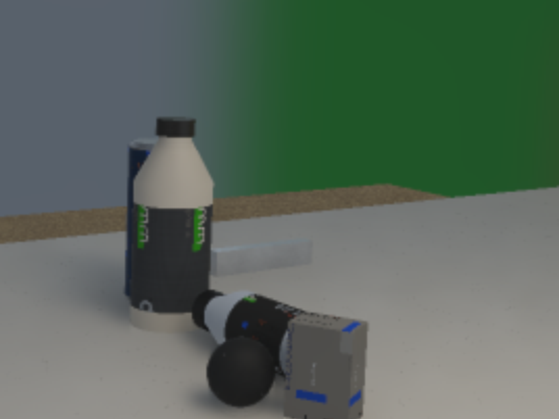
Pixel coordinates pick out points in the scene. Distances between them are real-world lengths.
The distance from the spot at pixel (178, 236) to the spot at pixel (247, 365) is 182 millimeters.
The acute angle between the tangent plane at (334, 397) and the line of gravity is 0°.
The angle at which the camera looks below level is 10°.
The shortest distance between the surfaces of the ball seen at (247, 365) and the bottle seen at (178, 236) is 137 millimeters.
